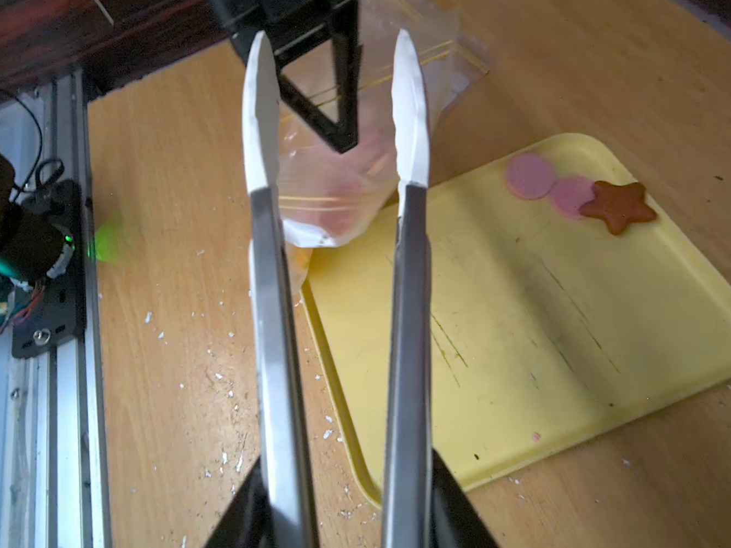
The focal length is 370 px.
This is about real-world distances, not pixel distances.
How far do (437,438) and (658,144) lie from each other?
1.060 ft

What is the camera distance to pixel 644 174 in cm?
34.9

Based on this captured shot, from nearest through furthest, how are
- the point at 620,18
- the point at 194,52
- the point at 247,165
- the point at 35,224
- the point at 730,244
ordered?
the point at 247,165 → the point at 730,244 → the point at 35,224 → the point at 620,18 → the point at 194,52

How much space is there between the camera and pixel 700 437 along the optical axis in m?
0.27

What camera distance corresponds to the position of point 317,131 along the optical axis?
214 millimetres

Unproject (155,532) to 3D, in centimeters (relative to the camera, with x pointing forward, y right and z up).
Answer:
(27.7, -16.2, -18.4)

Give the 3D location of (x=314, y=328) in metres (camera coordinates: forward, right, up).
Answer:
(0.321, -0.045, -0.043)

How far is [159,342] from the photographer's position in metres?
0.34

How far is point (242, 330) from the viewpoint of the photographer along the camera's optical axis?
1.091 feet

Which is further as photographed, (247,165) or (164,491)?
(164,491)

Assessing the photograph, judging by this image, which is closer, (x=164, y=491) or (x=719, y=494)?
(x=719, y=494)

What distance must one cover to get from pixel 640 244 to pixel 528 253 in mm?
87

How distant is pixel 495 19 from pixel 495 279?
323 mm

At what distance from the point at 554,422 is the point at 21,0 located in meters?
0.74

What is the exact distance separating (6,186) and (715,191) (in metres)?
0.62

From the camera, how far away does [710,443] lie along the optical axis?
0.872 ft

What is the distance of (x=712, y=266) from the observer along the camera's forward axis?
0.30 meters

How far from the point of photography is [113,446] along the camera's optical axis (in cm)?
30.4

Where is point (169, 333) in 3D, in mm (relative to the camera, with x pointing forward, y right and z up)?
(339, -187, -52)

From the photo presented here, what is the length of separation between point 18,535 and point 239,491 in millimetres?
360

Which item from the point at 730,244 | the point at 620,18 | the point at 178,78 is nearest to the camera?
the point at 730,244

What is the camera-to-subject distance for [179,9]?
1.687 feet

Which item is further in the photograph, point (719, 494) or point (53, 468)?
point (53, 468)
